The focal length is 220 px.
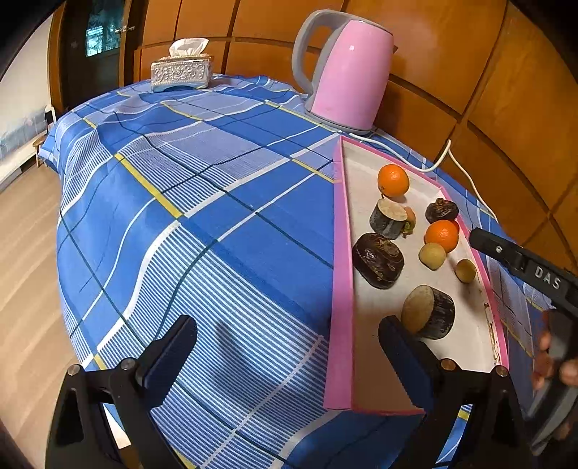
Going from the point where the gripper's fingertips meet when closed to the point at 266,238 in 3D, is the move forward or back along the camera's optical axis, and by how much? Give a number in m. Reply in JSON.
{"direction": "forward", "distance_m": 0.038}

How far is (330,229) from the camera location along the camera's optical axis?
192 millimetres

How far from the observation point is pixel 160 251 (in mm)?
148

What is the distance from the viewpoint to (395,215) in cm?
18.6

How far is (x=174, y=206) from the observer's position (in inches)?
6.61

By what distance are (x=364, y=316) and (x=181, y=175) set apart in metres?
0.21

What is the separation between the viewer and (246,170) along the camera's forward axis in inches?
8.75

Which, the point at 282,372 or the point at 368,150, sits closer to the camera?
the point at 282,372

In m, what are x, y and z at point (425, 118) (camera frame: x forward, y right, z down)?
(0.399, 0.343, -0.332)

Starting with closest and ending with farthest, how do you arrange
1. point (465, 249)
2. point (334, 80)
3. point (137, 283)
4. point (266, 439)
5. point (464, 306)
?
1. point (266, 439)
2. point (137, 283)
3. point (464, 306)
4. point (465, 249)
5. point (334, 80)

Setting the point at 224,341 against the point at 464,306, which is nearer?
the point at 224,341

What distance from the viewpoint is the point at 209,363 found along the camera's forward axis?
133 mm

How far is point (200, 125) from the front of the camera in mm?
286

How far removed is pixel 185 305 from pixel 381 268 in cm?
14.0

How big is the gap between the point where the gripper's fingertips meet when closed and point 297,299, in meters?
0.01

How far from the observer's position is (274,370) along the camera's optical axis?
12.6 cm

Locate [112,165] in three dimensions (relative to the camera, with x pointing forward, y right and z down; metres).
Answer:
(0.186, -0.204, -0.101)

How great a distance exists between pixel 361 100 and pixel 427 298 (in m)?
0.37

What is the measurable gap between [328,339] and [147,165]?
0.24 meters

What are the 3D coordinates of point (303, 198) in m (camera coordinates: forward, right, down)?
(0.210, 0.016, -0.051)

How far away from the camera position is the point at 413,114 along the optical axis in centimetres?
41.0

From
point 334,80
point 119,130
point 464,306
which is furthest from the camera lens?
point 334,80

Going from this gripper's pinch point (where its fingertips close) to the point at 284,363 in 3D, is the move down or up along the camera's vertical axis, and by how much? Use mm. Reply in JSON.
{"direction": "down", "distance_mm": 34}

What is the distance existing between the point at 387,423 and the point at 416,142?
0.59 m

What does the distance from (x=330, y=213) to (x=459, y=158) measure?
1.609ft

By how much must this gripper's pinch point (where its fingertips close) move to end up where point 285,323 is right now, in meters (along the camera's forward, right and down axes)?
(0.004, -0.001, 0.010)

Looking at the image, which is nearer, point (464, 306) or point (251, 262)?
point (251, 262)
